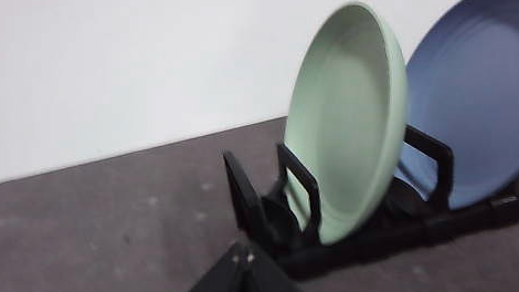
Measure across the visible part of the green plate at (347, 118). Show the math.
True size ~ 18.1 cm
Opposite edges: (322, 242), (369, 8)
Apparent size = sqrt((369 - 322)**2 + (242 - 8)**2) = 239 px
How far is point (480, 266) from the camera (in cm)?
36.9
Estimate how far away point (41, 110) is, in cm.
71.1
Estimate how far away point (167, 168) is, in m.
0.664
